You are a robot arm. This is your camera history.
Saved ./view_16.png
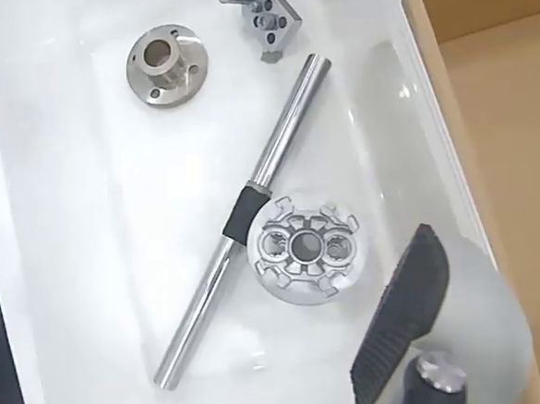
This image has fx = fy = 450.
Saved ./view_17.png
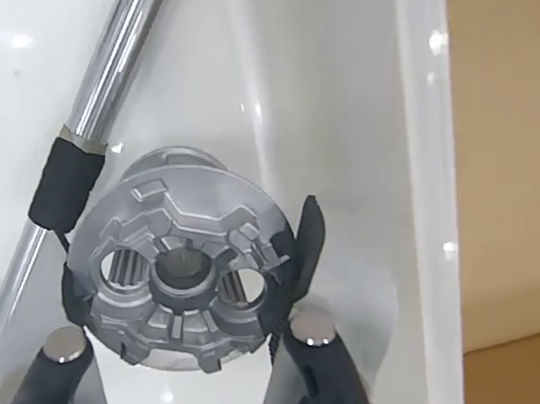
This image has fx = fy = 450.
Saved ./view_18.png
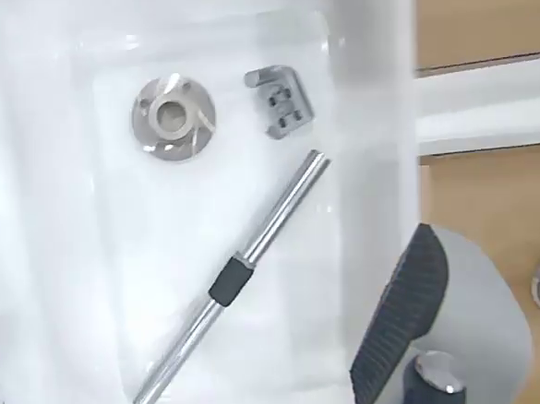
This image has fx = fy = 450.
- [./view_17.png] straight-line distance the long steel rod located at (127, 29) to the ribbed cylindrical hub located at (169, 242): 3.4 in
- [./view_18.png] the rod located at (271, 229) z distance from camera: 12.4 in
